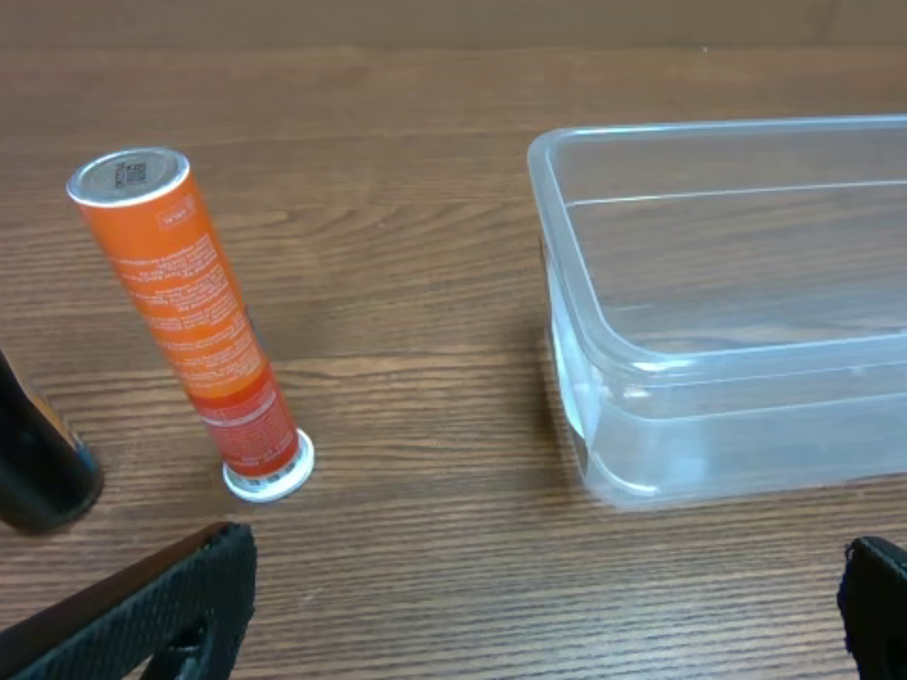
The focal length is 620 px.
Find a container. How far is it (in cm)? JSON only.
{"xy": [836, 322], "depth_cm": 32.4}
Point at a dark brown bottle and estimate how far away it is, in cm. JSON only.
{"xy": [17, 459], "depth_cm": 20.1}
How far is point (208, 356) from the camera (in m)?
0.18
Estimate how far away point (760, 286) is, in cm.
33.1
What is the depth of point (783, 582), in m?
0.23
